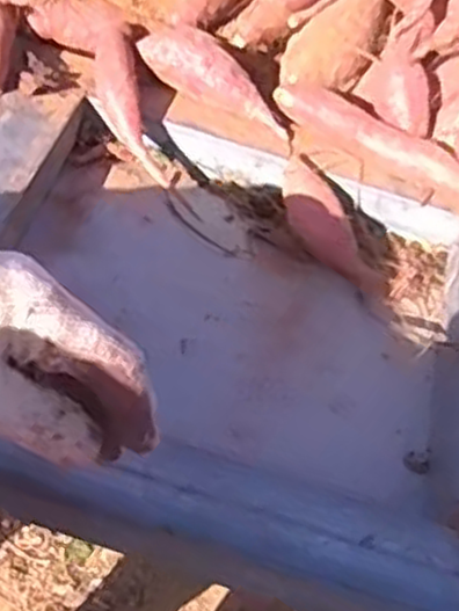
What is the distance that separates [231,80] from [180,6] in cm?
12.3

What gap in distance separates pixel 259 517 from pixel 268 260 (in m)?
0.250

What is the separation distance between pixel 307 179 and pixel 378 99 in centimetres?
10.6

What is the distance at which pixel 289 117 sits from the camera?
0.672 metres

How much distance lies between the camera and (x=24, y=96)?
0.627 meters

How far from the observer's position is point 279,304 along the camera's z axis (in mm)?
604

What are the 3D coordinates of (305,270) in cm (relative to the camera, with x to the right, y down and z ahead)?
(5.3, -2.3, 63.3)

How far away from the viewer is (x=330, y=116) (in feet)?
2.198

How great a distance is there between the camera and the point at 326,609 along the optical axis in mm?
408

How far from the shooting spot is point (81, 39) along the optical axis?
680 mm

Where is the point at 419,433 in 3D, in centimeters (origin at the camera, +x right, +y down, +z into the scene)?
(11.4, 7.8, 53.1)

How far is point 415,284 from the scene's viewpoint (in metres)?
0.645

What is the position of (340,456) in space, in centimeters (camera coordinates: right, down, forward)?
(6.4, 8.9, 50.5)

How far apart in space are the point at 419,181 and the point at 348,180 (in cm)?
5.1

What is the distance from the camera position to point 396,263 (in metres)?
0.659

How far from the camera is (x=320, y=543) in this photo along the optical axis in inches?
16.58
